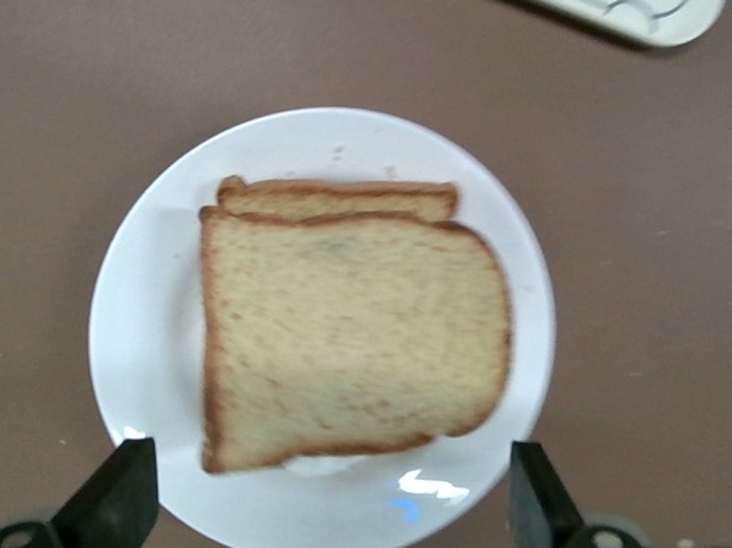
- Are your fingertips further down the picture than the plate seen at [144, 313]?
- yes
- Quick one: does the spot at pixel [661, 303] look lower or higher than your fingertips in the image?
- higher
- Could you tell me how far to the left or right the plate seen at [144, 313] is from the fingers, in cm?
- 10.1 centimeters left
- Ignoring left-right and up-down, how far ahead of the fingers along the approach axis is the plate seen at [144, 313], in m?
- 0.127 meters
